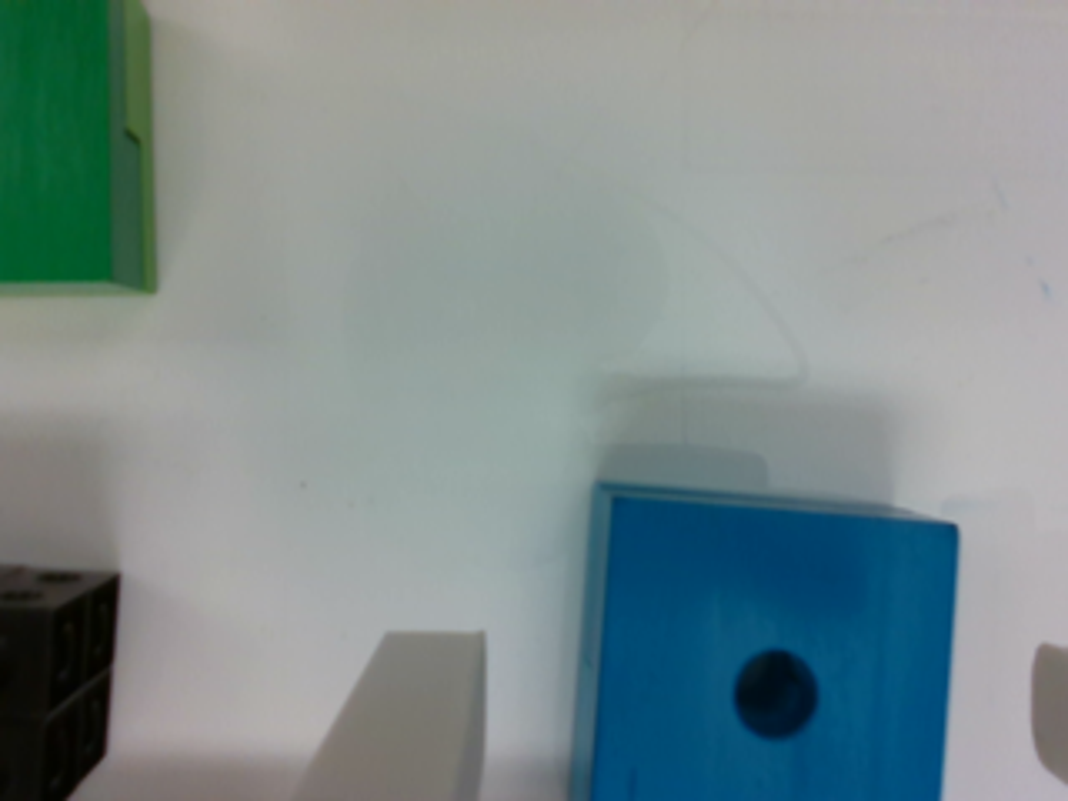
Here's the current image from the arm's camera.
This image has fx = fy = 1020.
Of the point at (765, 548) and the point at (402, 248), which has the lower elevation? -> The point at (402, 248) is lower.
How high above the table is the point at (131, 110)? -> Its height is 1.6 cm.
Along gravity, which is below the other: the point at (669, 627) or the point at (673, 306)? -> It's the point at (673, 306).
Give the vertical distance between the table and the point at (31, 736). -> Its height is 3.9 cm.
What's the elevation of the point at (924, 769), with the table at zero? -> Its height is 3.1 cm.
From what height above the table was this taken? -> The camera is at 22.4 cm.
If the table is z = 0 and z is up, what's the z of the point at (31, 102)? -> Its height is 2.8 cm.
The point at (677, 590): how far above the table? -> It's 3.1 cm up.
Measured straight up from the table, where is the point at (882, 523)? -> It's 3.0 cm up.
